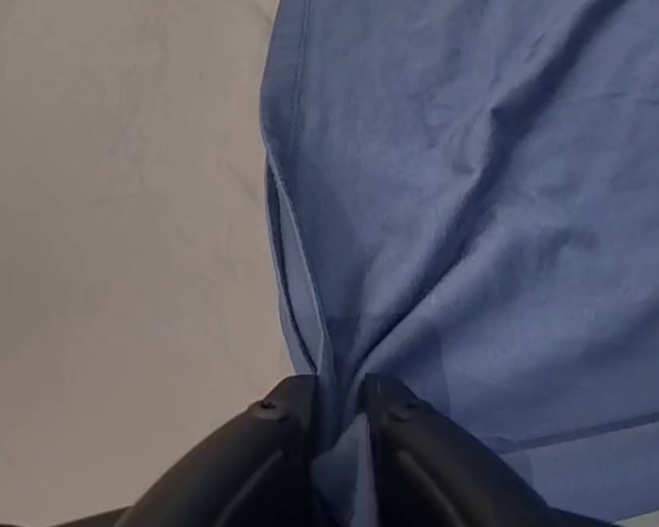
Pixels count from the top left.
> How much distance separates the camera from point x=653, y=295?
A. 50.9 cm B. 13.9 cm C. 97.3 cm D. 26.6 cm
B. 13.9 cm
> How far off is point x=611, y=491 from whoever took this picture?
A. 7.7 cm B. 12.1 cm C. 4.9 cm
B. 12.1 cm
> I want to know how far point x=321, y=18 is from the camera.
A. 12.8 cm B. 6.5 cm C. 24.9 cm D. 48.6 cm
C. 24.9 cm
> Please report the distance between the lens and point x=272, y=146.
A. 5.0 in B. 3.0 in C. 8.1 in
C. 8.1 in
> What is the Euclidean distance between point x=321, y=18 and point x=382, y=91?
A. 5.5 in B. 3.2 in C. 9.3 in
B. 3.2 in
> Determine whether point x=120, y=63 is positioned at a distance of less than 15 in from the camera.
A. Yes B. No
A. Yes
